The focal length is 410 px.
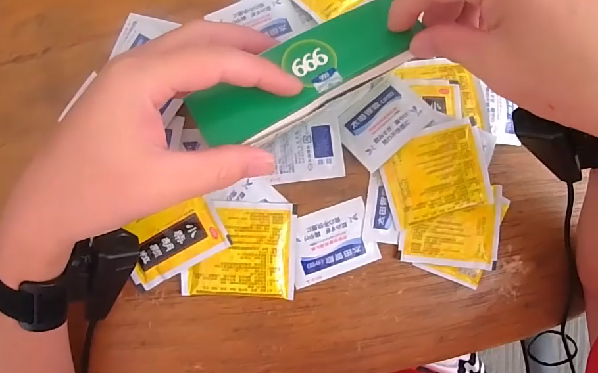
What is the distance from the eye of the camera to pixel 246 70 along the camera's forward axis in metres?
0.185

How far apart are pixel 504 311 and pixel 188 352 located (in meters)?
0.264

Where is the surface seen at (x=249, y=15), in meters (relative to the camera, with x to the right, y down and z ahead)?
(-0.040, -0.133, 0.292)

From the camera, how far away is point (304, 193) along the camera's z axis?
29.4 cm

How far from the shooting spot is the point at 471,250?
0.954ft

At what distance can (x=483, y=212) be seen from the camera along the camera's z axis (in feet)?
0.960

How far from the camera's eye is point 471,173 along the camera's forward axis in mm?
285

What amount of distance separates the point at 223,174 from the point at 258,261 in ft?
0.339

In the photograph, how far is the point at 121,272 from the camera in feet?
0.771

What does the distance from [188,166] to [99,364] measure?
0.679 ft

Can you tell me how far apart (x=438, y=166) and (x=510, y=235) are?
0.101 m

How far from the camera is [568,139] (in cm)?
18.3

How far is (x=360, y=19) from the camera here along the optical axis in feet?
0.721

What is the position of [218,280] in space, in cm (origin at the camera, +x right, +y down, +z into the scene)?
(-5.8, 6.6, 27.7)

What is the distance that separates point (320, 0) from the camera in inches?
11.58

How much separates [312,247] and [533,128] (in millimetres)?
171

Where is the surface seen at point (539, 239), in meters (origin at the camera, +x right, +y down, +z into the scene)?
(0.212, 0.048, 0.311)

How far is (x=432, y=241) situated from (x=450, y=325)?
77mm
